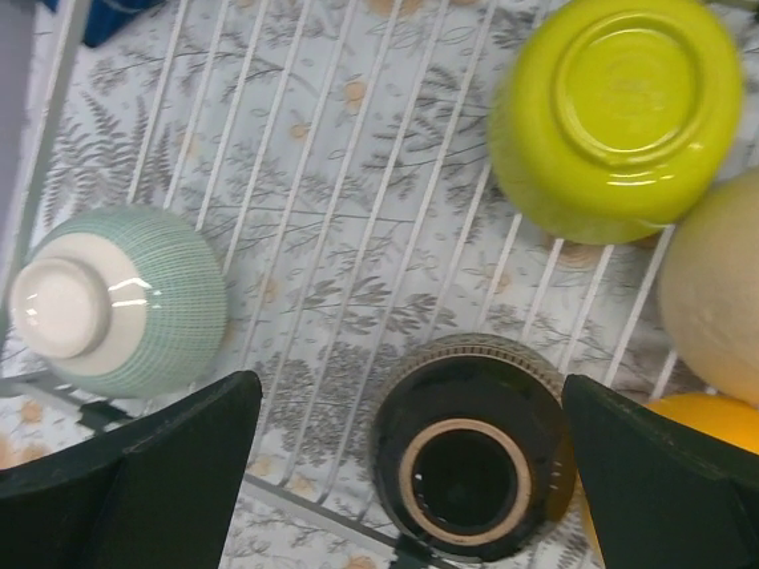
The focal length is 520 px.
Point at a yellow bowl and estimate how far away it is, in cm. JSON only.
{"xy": [613, 122], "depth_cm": 20.3}
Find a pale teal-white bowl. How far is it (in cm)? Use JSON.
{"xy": [120, 299], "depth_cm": 24.8}
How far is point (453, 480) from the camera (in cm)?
21.4
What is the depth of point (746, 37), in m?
0.274
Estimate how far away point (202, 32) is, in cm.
32.8
